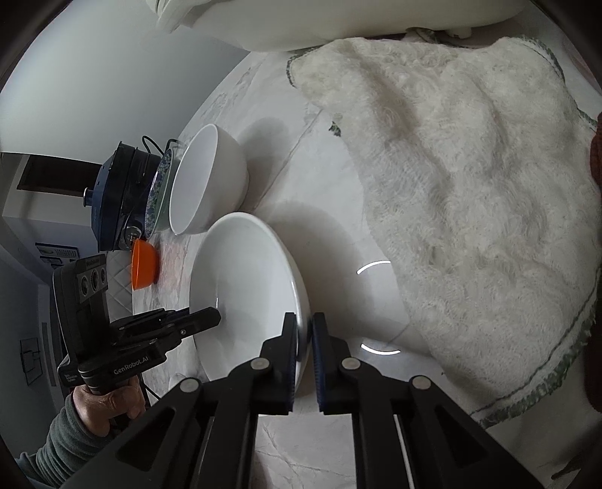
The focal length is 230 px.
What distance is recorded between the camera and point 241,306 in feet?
0.633

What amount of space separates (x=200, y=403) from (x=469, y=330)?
103 mm

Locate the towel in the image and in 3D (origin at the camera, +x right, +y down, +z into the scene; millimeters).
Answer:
[470, 196], at (72, -28, 77)

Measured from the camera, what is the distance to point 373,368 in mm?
77

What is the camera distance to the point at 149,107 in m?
0.651

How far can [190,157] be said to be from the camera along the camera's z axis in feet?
0.711

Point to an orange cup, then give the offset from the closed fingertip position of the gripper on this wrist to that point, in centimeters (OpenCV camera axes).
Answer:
(145, 263), offset (-31.0, -3.0, 24.9)

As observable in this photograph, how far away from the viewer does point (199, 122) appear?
372mm

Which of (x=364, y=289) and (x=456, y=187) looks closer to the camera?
(x=456, y=187)

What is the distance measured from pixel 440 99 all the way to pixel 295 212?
0.126 m

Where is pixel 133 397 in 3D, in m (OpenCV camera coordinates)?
(-0.164, 0.133, 0.148)

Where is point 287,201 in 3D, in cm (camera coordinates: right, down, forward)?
(-1.2, -4.6, 17.7)

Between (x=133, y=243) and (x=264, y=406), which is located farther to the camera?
(x=133, y=243)

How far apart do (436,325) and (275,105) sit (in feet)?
0.800

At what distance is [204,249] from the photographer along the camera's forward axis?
0.192 meters

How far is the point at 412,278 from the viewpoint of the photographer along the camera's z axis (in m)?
0.097

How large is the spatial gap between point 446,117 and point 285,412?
0.140 m

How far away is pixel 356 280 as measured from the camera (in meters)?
0.133
